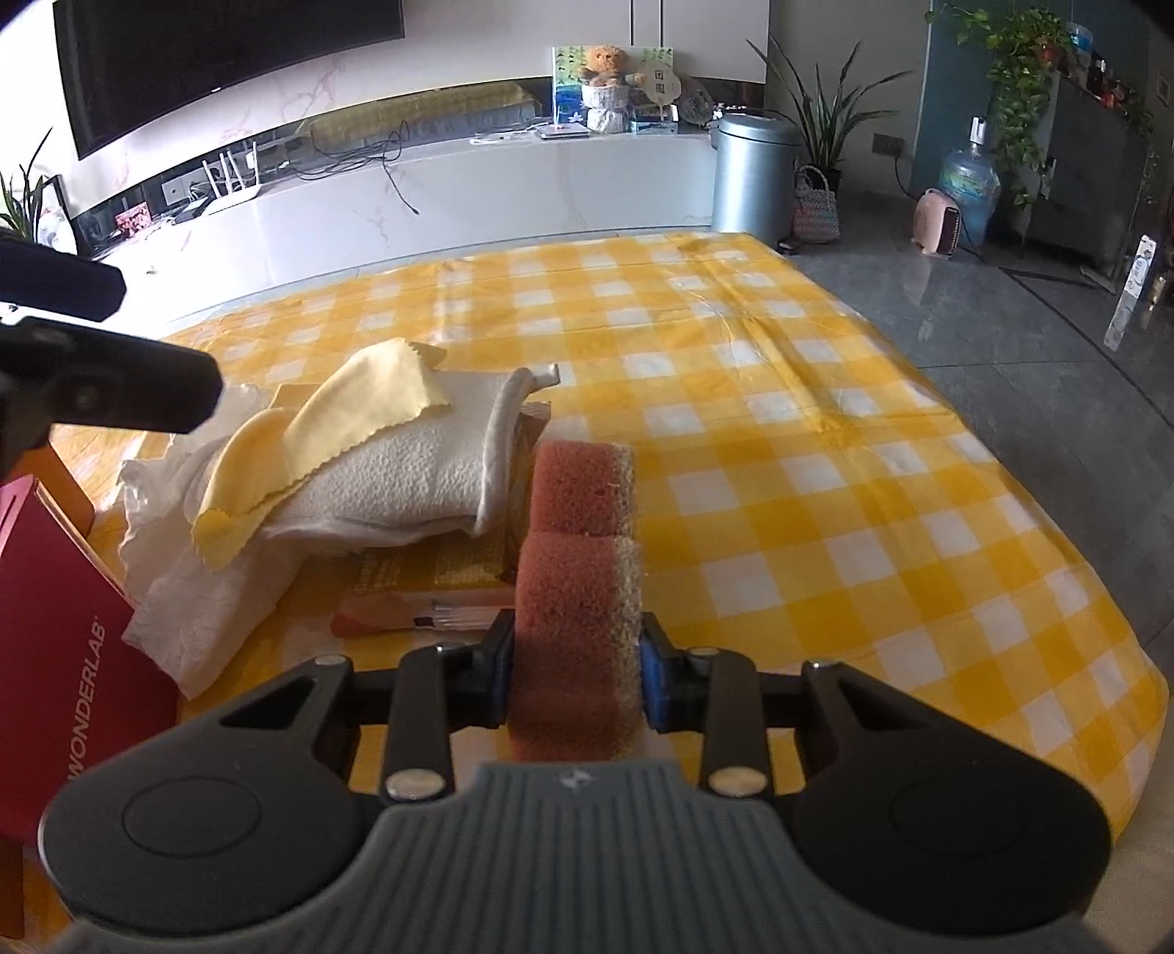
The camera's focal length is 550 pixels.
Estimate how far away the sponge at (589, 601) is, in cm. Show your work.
Actual size: about 2.8 cm
Opposite edges: (515, 601), (640, 601)
Apparent size = 640 - 515 = 125 px
Distance from the camera = focal length * actual size / apparent size = 550 * 2.8 / 125 = 12.3 cm
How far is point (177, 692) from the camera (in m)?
0.184
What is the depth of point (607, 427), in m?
0.294
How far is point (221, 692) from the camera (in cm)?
18.7
